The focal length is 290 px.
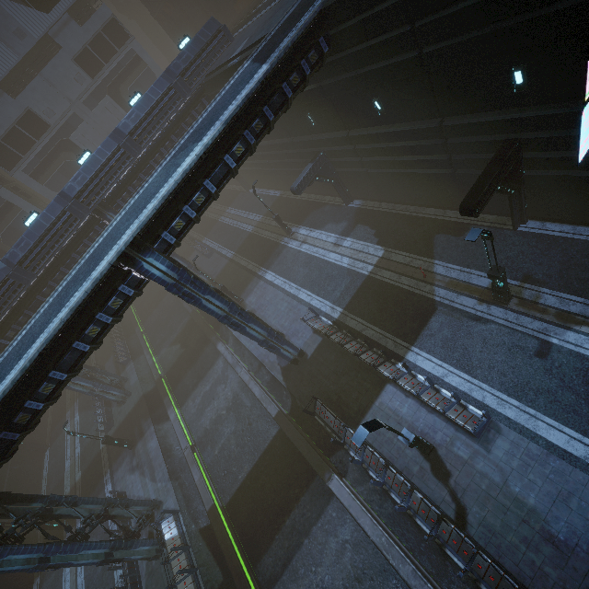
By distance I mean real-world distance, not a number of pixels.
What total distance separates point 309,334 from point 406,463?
907 cm

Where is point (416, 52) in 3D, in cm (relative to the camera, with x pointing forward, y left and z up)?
(1146, -475, 940)

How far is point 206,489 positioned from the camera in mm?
18438

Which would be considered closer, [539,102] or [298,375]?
[539,102]

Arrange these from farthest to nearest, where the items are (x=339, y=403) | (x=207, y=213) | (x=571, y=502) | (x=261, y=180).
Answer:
1. (x=207, y=213)
2. (x=261, y=180)
3. (x=339, y=403)
4. (x=571, y=502)

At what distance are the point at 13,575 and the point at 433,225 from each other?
40.1m

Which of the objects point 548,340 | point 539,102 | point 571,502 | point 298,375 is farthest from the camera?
point 298,375

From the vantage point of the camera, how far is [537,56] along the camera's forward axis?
9.43 metres

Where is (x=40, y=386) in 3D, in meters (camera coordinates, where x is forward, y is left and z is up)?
(11.09, 9.59, -3.45)

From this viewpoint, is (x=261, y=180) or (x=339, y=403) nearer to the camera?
(x=339, y=403)

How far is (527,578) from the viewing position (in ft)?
30.2

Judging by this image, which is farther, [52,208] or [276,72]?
[52,208]

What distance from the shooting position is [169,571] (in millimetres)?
16594

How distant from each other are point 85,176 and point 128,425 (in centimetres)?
2096

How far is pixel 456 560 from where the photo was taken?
33.7ft

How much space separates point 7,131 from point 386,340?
162 ft

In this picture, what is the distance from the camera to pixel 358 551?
42.5ft

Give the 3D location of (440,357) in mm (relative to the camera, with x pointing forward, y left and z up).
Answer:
(14000, -6934, -2997)

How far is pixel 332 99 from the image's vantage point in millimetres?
16484

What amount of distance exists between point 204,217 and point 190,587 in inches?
1500

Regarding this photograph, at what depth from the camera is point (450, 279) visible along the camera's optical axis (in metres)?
15.7

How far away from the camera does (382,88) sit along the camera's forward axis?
13.9m

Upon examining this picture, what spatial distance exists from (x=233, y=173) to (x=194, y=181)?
195cm
